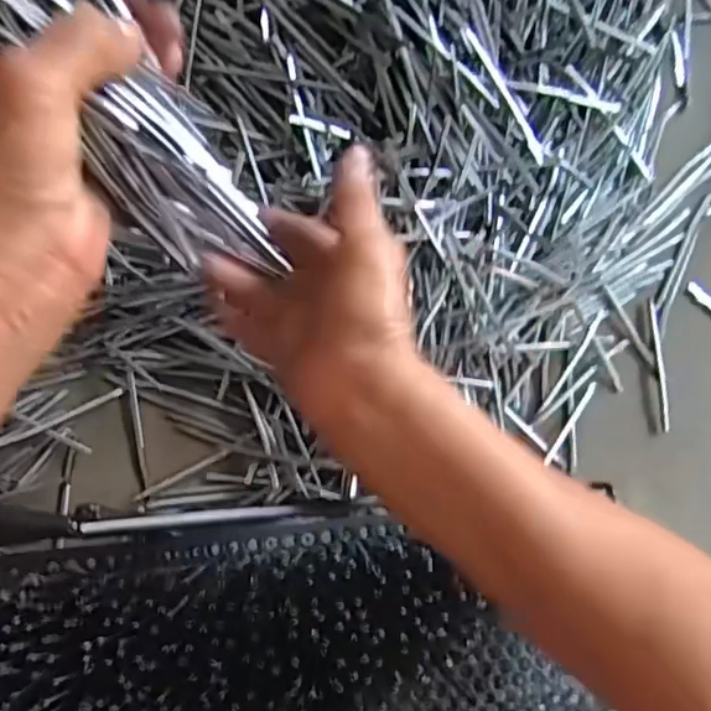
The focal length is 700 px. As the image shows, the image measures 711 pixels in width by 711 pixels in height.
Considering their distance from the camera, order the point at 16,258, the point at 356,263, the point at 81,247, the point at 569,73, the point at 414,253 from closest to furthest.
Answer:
the point at 16,258, the point at 81,247, the point at 356,263, the point at 414,253, the point at 569,73

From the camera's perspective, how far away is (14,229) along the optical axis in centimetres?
24.6

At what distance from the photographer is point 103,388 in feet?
1.656

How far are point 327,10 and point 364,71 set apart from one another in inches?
1.87

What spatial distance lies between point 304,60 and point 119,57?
0.956 feet

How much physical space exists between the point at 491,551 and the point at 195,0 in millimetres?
446

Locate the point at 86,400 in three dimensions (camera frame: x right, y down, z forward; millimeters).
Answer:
(-199, 34, 500)

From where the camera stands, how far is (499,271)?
1.776 feet

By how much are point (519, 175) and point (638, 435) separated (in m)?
0.215

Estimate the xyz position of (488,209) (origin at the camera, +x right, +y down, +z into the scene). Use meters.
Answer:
(0.093, -0.100, 0.528)

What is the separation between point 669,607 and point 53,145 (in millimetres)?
284

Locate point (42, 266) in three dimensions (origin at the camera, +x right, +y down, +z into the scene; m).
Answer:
(-0.117, -0.032, 0.259)

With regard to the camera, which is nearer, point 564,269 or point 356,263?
point 356,263

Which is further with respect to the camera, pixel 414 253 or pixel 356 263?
pixel 414 253

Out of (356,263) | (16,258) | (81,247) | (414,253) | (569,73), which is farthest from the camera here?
(569,73)

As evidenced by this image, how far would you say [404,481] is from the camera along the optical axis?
1.009 ft

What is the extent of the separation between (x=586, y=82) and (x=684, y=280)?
0.170 metres

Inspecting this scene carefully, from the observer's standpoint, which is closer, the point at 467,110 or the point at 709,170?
the point at 467,110

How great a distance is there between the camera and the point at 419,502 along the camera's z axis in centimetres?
30.8

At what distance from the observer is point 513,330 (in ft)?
1.770

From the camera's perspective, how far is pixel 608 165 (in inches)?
22.50

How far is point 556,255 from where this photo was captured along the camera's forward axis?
1.815ft

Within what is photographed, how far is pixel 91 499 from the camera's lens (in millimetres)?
482
